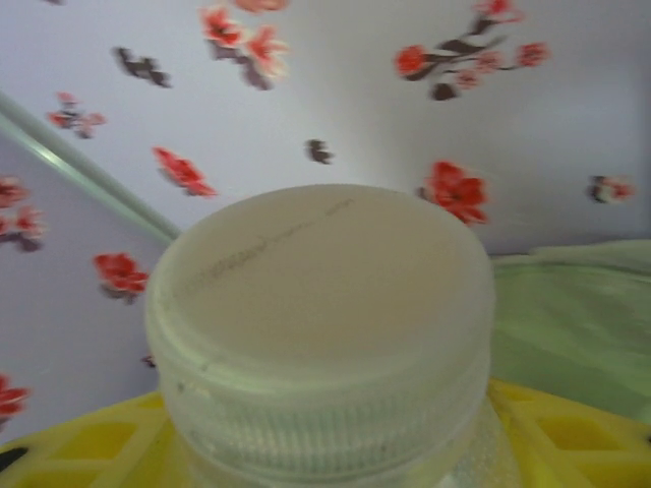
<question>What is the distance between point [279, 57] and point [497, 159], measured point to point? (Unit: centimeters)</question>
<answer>25</answer>
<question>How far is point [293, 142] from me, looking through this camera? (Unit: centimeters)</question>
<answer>50</answer>
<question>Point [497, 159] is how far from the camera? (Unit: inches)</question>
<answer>16</answer>
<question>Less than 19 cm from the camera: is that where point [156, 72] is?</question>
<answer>no</answer>
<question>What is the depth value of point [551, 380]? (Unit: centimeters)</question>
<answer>25</answer>
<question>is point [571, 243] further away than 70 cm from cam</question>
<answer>no</answer>
